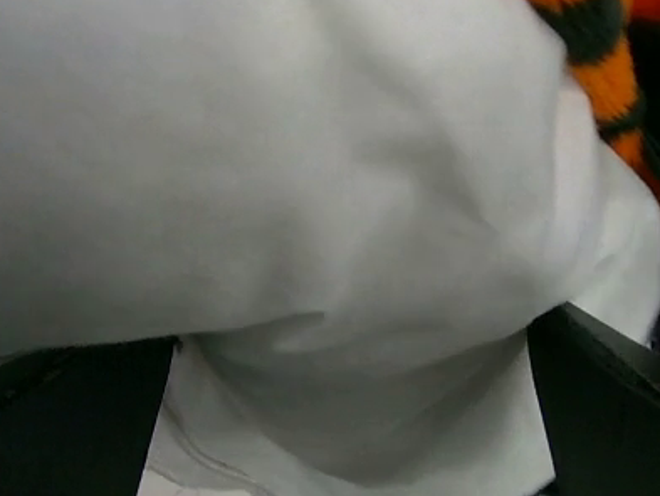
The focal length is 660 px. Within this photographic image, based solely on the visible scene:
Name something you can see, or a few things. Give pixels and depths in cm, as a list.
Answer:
- pillow (261, 120): 8.0 cm

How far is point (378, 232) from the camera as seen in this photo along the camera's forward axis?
9.7 centimetres

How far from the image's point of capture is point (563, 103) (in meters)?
0.10

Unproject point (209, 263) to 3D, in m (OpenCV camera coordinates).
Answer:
(-0.016, 0.002, 0.090)

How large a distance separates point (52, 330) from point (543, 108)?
0.252 feet

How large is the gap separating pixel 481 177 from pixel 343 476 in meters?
0.09

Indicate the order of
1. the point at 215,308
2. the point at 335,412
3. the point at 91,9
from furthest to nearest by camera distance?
1. the point at 335,412
2. the point at 215,308
3. the point at 91,9

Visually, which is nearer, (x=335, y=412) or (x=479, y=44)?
(x=479, y=44)

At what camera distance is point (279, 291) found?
97mm

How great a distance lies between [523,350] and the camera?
5.53 inches

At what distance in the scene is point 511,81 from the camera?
0.09 meters

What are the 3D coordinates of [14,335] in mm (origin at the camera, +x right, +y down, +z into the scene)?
(-43, 12, 93)

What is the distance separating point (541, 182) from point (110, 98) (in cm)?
6.4

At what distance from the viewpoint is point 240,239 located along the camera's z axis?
0.292ft

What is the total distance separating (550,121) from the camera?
0.10 metres

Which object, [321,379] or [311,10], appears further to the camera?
[321,379]

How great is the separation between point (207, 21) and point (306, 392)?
7.4 centimetres

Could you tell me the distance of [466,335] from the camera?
0.386 ft
